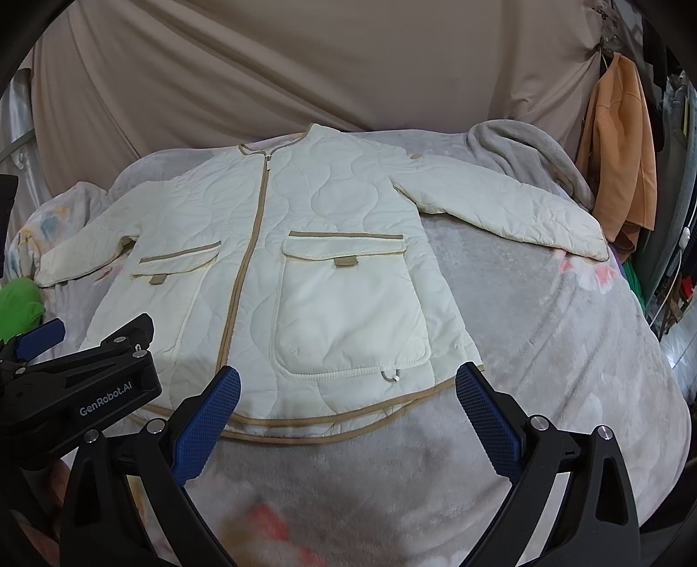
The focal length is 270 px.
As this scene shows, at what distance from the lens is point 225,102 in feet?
1.512

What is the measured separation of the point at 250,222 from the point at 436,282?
28.9 centimetres

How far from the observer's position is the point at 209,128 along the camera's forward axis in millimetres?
519

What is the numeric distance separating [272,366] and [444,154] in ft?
1.791

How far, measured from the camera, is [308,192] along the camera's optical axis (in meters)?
0.421

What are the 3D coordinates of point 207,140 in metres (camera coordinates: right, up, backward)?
(-0.371, 0.393, -0.547)

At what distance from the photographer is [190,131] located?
0.508 m

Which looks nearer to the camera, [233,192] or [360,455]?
[360,455]

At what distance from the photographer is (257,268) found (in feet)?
1.077

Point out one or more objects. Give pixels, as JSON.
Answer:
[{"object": "orange garment", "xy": [623, 143]}]

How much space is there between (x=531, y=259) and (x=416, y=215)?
20.3 cm

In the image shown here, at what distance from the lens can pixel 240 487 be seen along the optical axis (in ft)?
0.599

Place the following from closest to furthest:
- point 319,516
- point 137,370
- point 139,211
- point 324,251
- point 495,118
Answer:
1. point 137,370
2. point 319,516
3. point 324,251
4. point 139,211
5. point 495,118

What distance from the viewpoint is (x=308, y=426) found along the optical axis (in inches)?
8.33

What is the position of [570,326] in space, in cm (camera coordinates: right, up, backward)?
(29.9, -4.6, -27.7)

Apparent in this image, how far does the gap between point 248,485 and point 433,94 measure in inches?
30.46

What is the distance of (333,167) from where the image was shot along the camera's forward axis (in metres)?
0.447

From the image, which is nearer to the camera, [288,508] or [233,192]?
[288,508]
